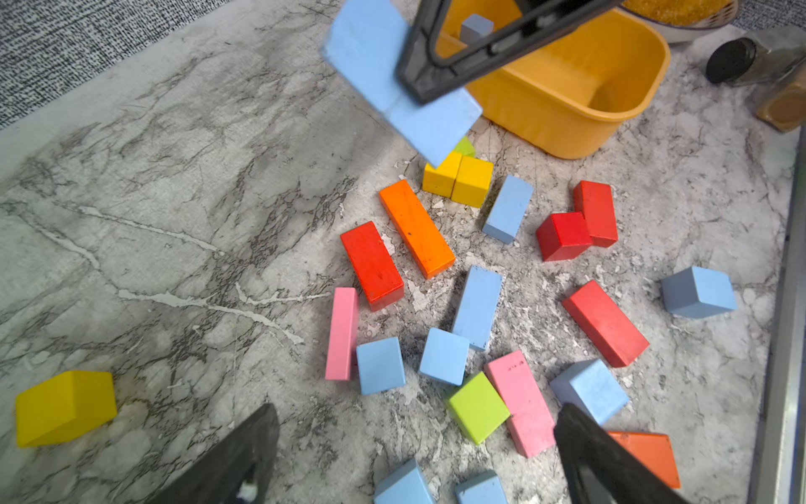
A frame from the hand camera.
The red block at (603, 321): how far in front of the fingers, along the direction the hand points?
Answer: ~4.4 in
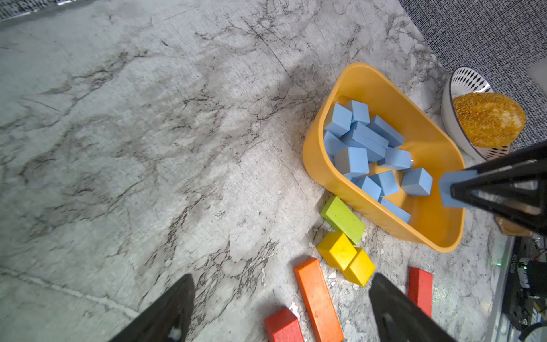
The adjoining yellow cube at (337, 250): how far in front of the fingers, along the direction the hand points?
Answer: ~3.7 in
